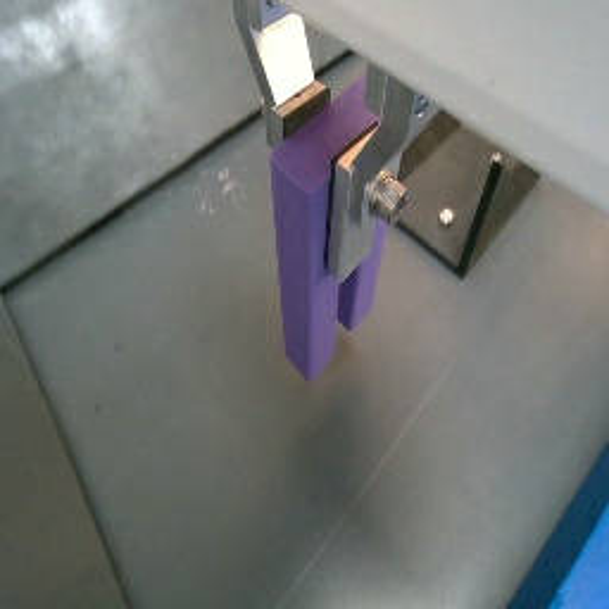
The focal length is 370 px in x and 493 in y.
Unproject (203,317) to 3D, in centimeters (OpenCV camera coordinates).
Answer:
(-6.5, 0.6, 25.8)

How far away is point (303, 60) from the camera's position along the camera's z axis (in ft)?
0.427

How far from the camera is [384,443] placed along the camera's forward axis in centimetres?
21.3

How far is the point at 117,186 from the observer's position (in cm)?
30.3

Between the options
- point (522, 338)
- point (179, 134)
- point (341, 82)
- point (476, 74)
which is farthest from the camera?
point (341, 82)

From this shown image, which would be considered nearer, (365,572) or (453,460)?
(365,572)

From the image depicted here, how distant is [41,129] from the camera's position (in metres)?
0.279

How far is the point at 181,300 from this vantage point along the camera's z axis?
0.266 m

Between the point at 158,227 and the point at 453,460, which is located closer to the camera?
the point at 453,460

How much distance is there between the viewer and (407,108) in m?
0.095

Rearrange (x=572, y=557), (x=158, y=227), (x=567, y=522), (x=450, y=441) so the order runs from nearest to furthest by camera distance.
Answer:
1. (x=572, y=557)
2. (x=567, y=522)
3. (x=450, y=441)
4. (x=158, y=227)

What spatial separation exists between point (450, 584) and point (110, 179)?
0.313 meters

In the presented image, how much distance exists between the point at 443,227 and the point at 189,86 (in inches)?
9.28

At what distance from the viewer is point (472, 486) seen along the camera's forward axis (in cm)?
20.0

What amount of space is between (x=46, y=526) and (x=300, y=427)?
13.1 centimetres

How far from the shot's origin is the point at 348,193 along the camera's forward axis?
116mm

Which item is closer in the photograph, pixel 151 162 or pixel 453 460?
pixel 453 460

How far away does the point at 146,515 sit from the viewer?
198mm

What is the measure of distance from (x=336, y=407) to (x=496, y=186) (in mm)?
135

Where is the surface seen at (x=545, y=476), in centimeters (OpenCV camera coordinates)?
(13.6, 7.0, 20.1)

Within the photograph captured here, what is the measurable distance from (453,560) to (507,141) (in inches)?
6.80

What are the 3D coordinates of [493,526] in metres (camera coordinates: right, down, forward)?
(0.101, 0.085, 0.191)

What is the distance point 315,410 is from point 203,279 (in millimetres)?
113
